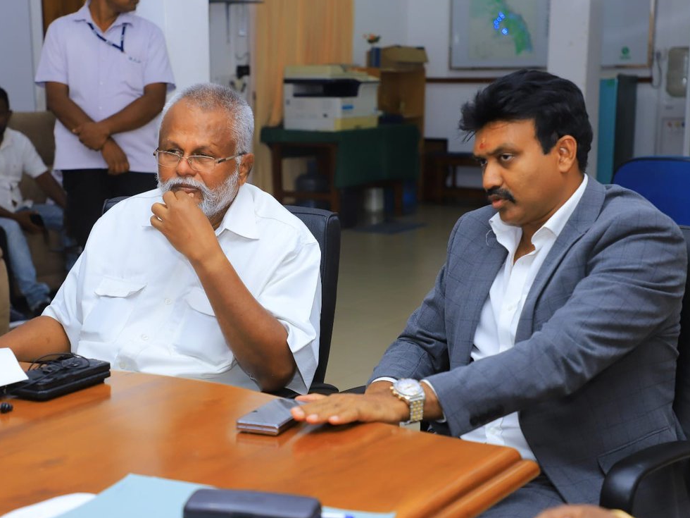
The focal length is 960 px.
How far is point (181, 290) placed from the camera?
6.77 ft

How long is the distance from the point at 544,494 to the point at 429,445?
1.50ft

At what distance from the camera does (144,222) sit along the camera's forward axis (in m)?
2.17

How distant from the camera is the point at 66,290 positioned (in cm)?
219

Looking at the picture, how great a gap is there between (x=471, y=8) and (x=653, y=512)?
8555mm

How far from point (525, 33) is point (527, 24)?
0.09 metres

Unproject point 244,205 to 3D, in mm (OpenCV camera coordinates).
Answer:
(-221, -118, 2110)

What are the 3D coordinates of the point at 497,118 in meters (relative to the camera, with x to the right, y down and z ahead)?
(0.28, -0.26, 1.79)

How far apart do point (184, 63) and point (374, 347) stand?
5.19ft

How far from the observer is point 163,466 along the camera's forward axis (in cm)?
121

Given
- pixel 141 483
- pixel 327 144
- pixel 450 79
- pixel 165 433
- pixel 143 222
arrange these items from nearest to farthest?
pixel 141 483
pixel 165 433
pixel 143 222
pixel 327 144
pixel 450 79

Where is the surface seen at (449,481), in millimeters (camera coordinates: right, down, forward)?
(126, 267, 1156)

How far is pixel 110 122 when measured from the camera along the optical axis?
4.17m

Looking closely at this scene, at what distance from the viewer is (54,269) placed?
5.49 metres

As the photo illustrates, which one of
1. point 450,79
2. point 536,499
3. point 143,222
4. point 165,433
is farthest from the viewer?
point 450,79

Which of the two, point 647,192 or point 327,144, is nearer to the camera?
point 647,192

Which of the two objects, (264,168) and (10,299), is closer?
(10,299)

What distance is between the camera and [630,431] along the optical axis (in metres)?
1.66

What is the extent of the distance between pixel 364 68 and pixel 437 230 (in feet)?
6.04

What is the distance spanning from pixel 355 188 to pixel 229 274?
272 inches

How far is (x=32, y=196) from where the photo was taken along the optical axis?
5.75m

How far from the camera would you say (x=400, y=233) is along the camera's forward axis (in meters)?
7.96
